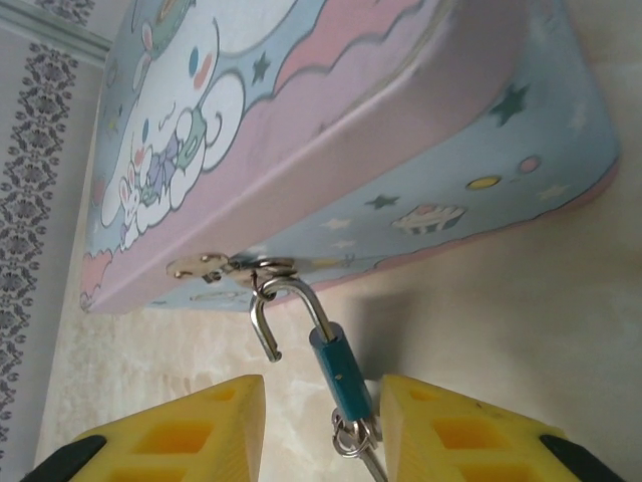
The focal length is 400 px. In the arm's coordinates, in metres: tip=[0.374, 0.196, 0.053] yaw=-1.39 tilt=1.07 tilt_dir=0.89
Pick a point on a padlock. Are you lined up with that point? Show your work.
Padlock: pixel (341, 367)
Where the gripper would land, going straight down: (426, 386)
Gap right in the picture ≈ -0.014 m
Gap up in the picture ≈ 0.006 m
Picture right, in the arm's axes = (cos(yaw), sin(yaw)) = (cos(-1.39), sin(-1.39)) = (0.180, -0.984)
Picture up, in the arm's axes = (-sin(yaw), cos(yaw)) = (0.984, 0.180)
Move = gap right · picture right + gap up · picture up = -0.014 · (0.180, -0.984) + 0.006 · (0.984, 0.180) = (0.003, 0.015) m
New position = tip + move = (0.374, 0.196) + (0.003, 0.015) = (0.377, 0.211) m
Distance to move = √(0.003² + 0.015²) = 0.015 m
Lined up (within 0.02 m)? 0.015 < 0.02, so yes
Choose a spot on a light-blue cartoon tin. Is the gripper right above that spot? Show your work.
Light-blue cartoon tin: pixel (331, 110)
Where the gripper would land, going straight down: (426, 386)
Gap right in the picture ≈ 0.040 m (measured in the arm's xy plane; from this camera angle, the point appears left of the landing spot)
Gap up in the picture ≈ 0.041 m
Picture right, in the arm's axes = (cos(yaw), sin(yaw)) = (cos(-1.39), sin(-1.39)) = (0.180, -0.984)
Picture up, in the arm's axes = (-sin(yaw), cos(yaw)) = (0.984, 0.180)
Move = gap right · picture right + gap up · picture up = 0.040 · (0.180, -0.984) + 0.041 · (0.984, 0.180) = (0.048, -0.032) m
New position = tip + move = (0.374, 0.196) + (0.048, -0.032) = (0.422, 0.164) m
Distance to move = √(0.048² + (-0.032)²) = 0.058 m
Lined up (within 0.02 m)? 0.058 ≥ 0.02, so no
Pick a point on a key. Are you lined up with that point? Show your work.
Key: pixel (353, 442)
Where the gripper would land, going straight down: (426, 386)
Gap right in the picture ≈ -0.026 m
Gap up in the picture ≈ -0.019 m
Picture right, in the arm's axes = (cos(yaw), sin(yaw)) = (cos(-1.39), sin(-1.39)) = (0.180, -0.984)
Picture up, in the arm's axes = (-sin(yaw), cos(yaw)) = (0.984, 0.180)
Move = gap right · picture right + gap up · picture up = -0.026 · (0.180, -0.984) + (-0.019) · (0.984, 0.180) = (-0.023, 0.022) m
New position = tip + move = (0.374, 0.196) + (-0.023, 0.022) = (0.351, 0.218) m
Distance to move = √((-0.023)² + 0.022²) = 0.032 m
Lined up (within 0.02 m)? 0.032 ≥ 0.02, so no
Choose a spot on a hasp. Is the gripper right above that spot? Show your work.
Hasp: pixel (216, 266)
Where the gripper would land, going straight down: (426, 386)
Gap right in the picture ≈ -0.018 m
Gap up in the picture ≈ 0.032 m
Picture right, in the arm's axes = (cos(yaw), sin(yaw)) = (cos(-1.39), sin(-1.39)) = (0.180, -0.984)
Picture up, in the arm's axes = (-sin(yaw), cos(yaw)) = (0.984, 0.180)
Move = gap right · picture right + gap up · picture up = -0.018 · (0.180, -0.984) + 0.032 · (0.984, 0.180) = (0.028, 0.023) m
New position = tip + move = (0.374, 0.196) + (0.028, 0.023) = (0.402, 0.219) m
Distance to move = √(0.028² + 0.023²) = 0.036 m
Lined up (within 0.02 m)? 0.036 ≥ 0.02, so no
